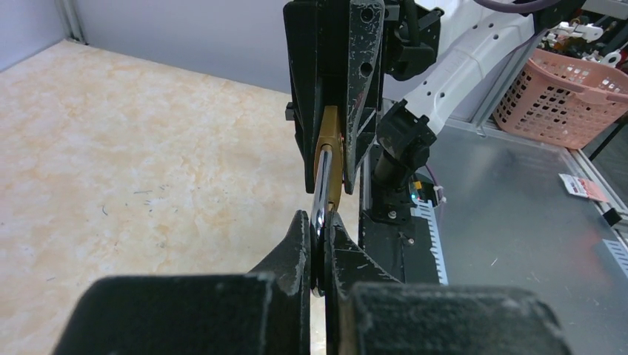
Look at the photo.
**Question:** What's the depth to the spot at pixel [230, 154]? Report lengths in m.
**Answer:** 0.566 m from the camera.

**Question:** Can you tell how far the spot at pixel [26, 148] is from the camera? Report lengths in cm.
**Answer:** The camera is 48.4 cm from the spot at pixel [26, 148].

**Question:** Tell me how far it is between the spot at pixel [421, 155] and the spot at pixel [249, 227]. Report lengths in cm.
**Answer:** My estimate is 28.2 cm.

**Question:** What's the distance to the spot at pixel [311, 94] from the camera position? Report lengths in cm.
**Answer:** It's 20.9 cm away.

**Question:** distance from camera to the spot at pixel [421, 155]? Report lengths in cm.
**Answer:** It's about 49.3 cm away.

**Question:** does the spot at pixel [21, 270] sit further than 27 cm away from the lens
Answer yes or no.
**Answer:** Yes

